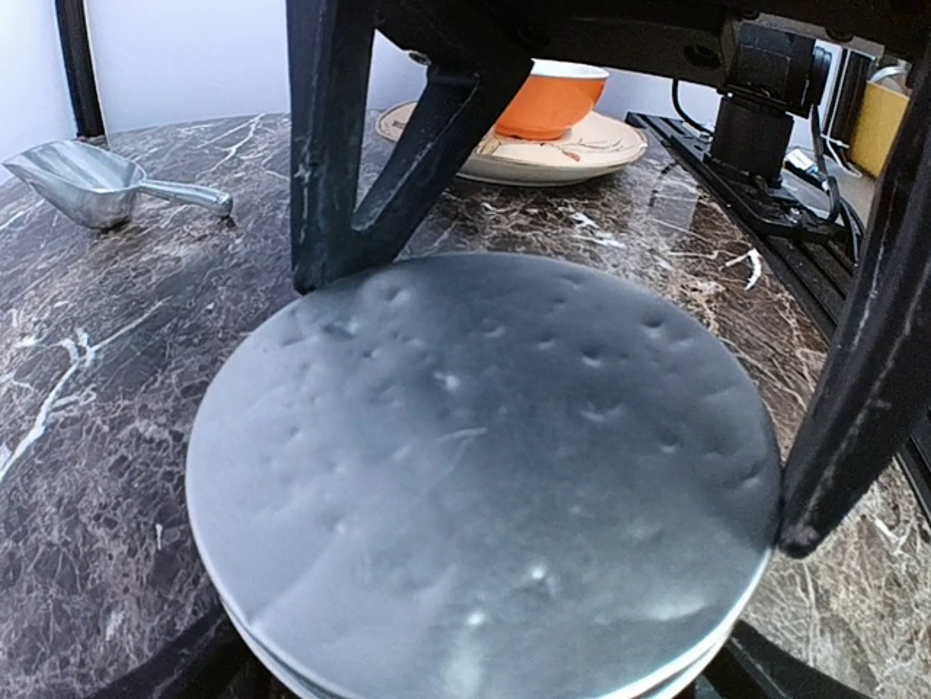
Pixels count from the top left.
left or right of the jaws: the orange bowl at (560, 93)
1: left 2: right
=> 2
left or right of the jaws: the metal scoop
1: left 2: right
=> 1
How far is it, along the gripper's heading, from the fingertips to the orange bowl?
1: 20.6 cm 2: 29.0 cm 3: 14.7 cm 4: 10.4 cm
=> 2
in gripper frame, up/down to the metal scoop?
1: up: 8.5 cm 2: down: 8.5 cm
=> 1
